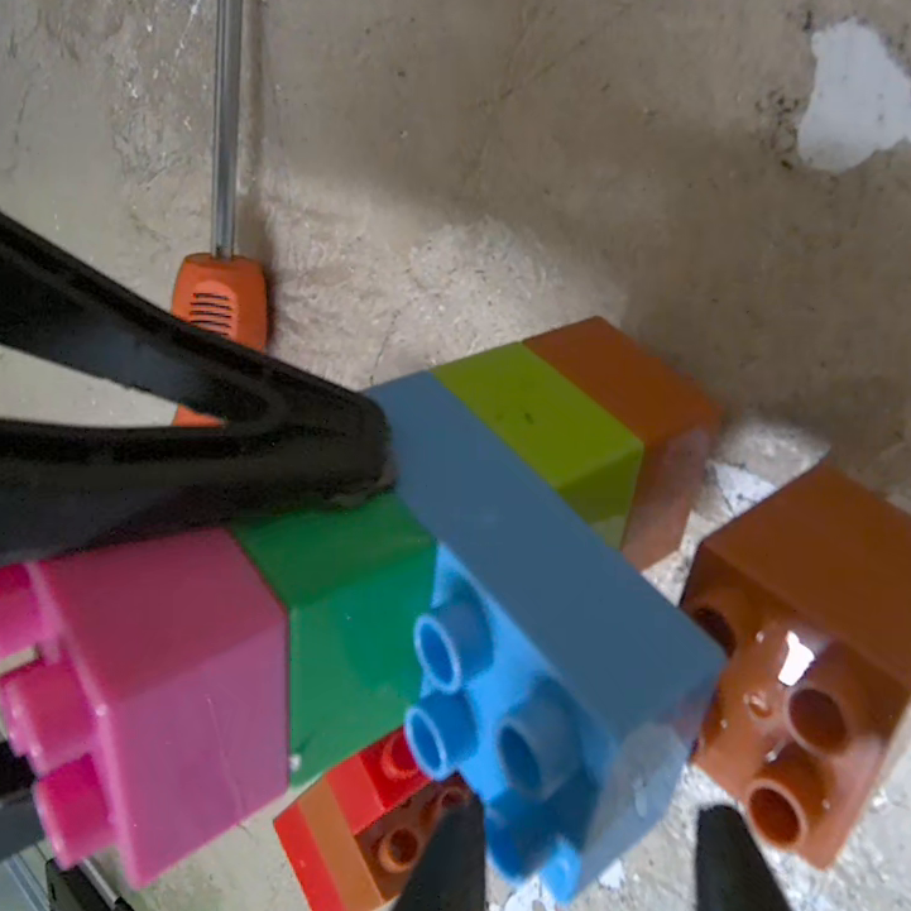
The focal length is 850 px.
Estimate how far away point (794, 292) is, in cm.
14.2
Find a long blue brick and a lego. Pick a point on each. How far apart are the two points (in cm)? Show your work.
Long blue brick: pixel (573, 672), depth: about 9.5 cm
Lego: pixel (833, 593), depth: about 11.2 cm
Difference in the image plane: about 3.4 cm
Depth difference = 11.2 - 9.5 = 1.7 cm
Total distance = sqrt(difference in the image plane^2 + depth difference^2) = sqrt(3.4^2 + 1.7^2) = 3.8 cm
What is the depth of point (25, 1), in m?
0.318
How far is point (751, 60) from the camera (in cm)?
14.0
